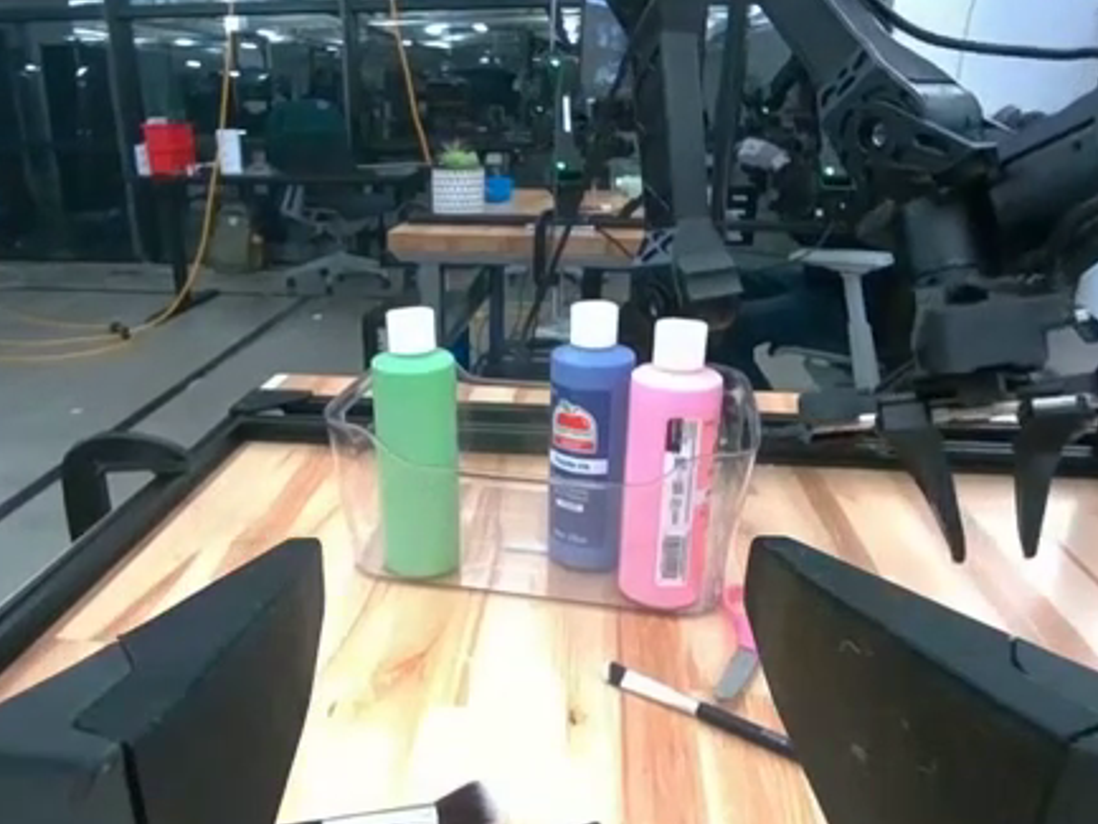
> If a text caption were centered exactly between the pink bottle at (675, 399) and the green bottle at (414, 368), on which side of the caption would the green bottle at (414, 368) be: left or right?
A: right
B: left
B
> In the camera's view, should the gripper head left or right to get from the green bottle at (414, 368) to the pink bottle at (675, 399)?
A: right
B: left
A
